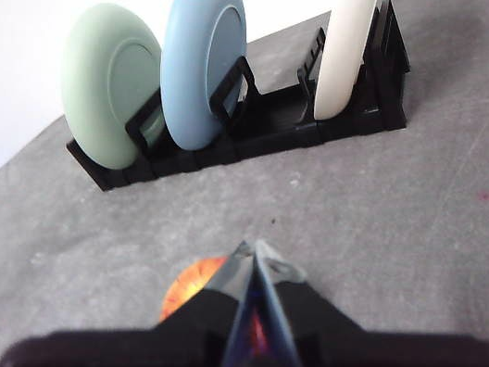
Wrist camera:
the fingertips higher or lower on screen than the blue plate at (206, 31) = lower
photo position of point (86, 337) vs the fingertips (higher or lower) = lower
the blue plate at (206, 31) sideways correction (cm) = left 4.5
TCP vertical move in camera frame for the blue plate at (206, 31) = up
